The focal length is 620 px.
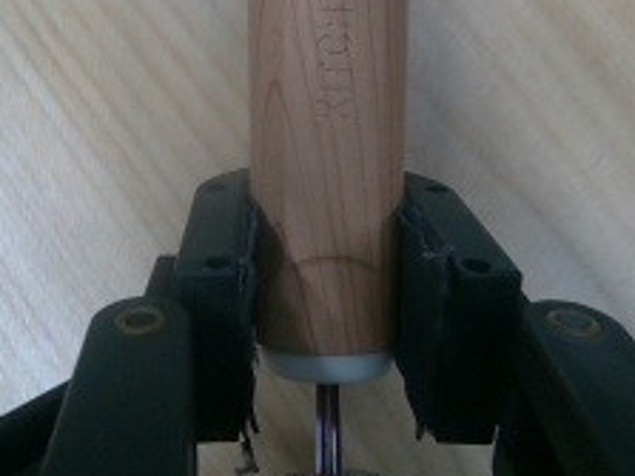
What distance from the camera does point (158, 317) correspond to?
0.072 meters

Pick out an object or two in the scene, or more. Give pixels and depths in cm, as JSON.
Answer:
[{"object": "wooden handle", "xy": [331, 69], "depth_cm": 8.7}]

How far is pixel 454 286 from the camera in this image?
0.254 feet

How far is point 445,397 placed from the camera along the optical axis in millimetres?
82

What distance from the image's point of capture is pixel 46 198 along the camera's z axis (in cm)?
12.7

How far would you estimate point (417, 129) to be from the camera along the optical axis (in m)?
0.141

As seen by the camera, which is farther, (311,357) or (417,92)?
(417,92)

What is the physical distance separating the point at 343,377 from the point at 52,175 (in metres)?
0.077

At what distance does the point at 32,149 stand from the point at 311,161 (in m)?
0.071

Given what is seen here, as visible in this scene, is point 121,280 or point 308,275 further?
point 121,280

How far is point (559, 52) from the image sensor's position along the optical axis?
0.147 metres

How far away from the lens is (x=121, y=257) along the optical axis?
12.9cm

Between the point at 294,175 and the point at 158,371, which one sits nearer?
the point at 158,371

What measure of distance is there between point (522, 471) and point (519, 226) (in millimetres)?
77

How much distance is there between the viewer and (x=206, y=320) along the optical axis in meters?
0.077

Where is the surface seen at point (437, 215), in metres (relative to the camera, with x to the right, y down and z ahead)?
(0.017, -0.003, 0.091)

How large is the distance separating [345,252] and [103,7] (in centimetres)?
8.4

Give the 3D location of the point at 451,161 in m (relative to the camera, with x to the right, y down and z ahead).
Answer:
(0.030, -0.017, 0.142)
